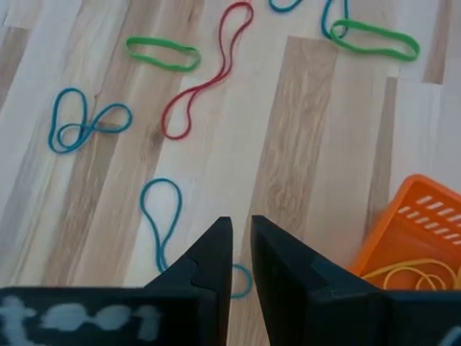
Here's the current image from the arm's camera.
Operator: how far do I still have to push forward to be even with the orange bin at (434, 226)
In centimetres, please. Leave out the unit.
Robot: 9.8
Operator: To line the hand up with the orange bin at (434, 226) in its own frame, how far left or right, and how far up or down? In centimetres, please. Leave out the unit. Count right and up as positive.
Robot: (14.6, -5.3)
